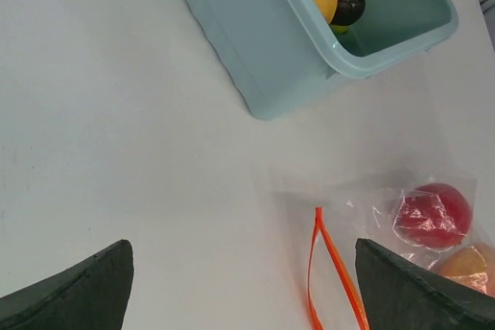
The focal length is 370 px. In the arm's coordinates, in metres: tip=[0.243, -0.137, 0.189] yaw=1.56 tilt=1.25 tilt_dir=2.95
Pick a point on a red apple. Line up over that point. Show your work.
Red apple: at (435, 214)
Spot straight below the gripper: (139, 289)
Gap right in the image ≈ 0.305 m
Gap up in the image ≈ 0.089 m
Image right, in the arm's axes = (cos(yaw), sin(yaw)) = (cos(1.56), sin(1.56)) = (0.011, 1.000)
Image up, in the arm's axes = (-sin(yaw), cos(yaw)) = (-1.000, 0.011)
Move = gap right * image right + gap up * image up = 0.305 * (0.011, 1.000) + 0.089 * (-1.000, 0.011) = (-0.086, 0.306) m
Target = tip + move = (0.243, -0.137) + (-0.086, 0.306) = (0.157, 0.169) m
Length of the move = sqrt((-0.086)^2 + 0.306^2) = 0.318 m
Lined up to begin with (within 0.02 m)? 0.318 >= 0.02, so no
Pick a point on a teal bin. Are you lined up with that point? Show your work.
Teal bin: at (271, 36)
Spot straight below the gripper: (139, 289)
Gap right in the image ≈ 0.070 m
Gap up in the image ≈ 0.203 m
Image right, in the arm's axes = (cos(yaw), sin(yaw)) = (cos(1.56), sin(1.56)) = (0.011, 1.000)
Image up, in the arm's axes = (-sin(yaw), cos(yaw)) = (-1.000, 0.011)
Move = gap right * image right + gap up * image up = 0.070 * (0.011, 1.000) + 0.203 * (-1.000, 0.011) = (-0.202, 0.072) m
Target = tip + move = (0.243, -0.137) + (-0.202, 0.072) = (0.041, -0.065) m
Length of the move = sqrt((-0.202)^2 + 0.072^2) = 0.214 m
Lined up (within 0.02 m)? 0.214 >= 0.02, so no
